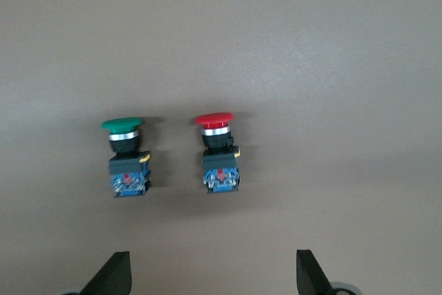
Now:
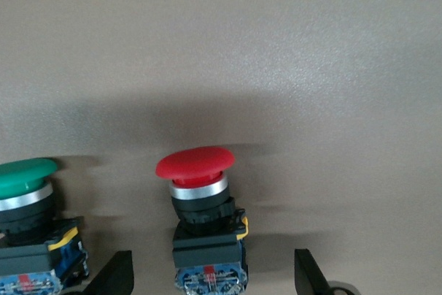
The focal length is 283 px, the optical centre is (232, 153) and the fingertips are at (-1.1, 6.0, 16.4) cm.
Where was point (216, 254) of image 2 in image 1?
[223, 163]
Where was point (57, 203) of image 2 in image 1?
[140, 141]
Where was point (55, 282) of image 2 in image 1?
[142, 178]
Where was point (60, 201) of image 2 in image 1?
[140, 141]
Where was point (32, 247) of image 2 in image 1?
[131, 160]
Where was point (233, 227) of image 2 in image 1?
[233, 151]
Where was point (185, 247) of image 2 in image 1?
[208, 160]
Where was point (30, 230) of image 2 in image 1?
[128, 152]
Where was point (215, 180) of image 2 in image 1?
[224, 126]
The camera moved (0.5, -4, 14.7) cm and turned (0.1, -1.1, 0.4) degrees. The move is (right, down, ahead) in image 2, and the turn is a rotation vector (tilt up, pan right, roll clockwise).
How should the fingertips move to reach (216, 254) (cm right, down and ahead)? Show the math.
In image 1: (223, 163)
Lens distortion: small
Corrected for the turn = (223, 163) rotated by (-0.1, 1.1, -0.4) degrees = (229, 164)
Parallax in y = 164 - 254 = -90 px
Pixels from centre = 164 - 153 = 11 px
Depth = (focal length × move down - pixels from centre × move ahead) / parallax = (283 × (-4) - 11 × 14.7) / (-90) = (-1132 - 161.7) / (-90) = -1293.7 / (-90) = 14.4 cm
Right of the camera = (x - centre x) × depth / focal length = (216 - 232) × 14.4 / 283 = -0.8 cm
Down from the camera = (y - centre y) × depth / focal length = (254 - 153) × 14.4 / 283 = 5.1 cm
From the fingertips = (right, down, depth) - fingertips = (-0.8, 5.1, 14.4) - (-1.1, 6.0, 16.4) = (0.3, -0.9, -2.0) cm
If I closed now, would that point be between the fingertips? maybe
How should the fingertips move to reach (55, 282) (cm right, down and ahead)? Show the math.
In image 1: (142, 178)
Lens distortion: small
Corrected for the turn = (142, 178) rotated by (-0.1, 1.1, -0.4) degrees = (148, 179)
Parallax in y = 179 - 282 = -103 px
Pixels from centre = 179 - 153 = 26 px
Depth = (focal length × move down - pixels from centre × move ahead) / parallax = (283 × (-4) - 26 × 14.7) / (-103) = (-1132 - 382.2) / (-103) = -1514.2 / (-103) = 14.7 cm
Right of the camera = (x - centre x) × depth / focal length = (55 - 232) × 14.7 / 283 = -9.2 cm
Down from the camera = (y - centre y) × depth / focal length = (282 - 153) × 14.7 / 283 = 6.7 cm
From the fingertips = (right, down, depth) - fingertips = (-9.2, 6.7, 14.7) - (-1.1, 6.0, 16.4) = (-8.1, 0.7, -1.7) cm
If I closed now, would that point be between the fingertips? no
